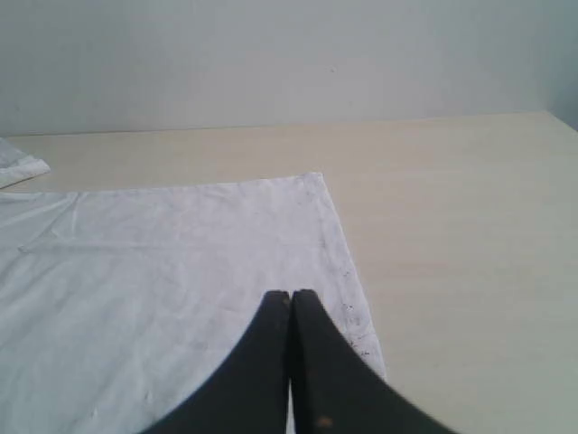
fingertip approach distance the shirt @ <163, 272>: 26cm
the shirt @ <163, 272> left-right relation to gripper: Left
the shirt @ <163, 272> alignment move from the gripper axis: 11cm left; 13cm down
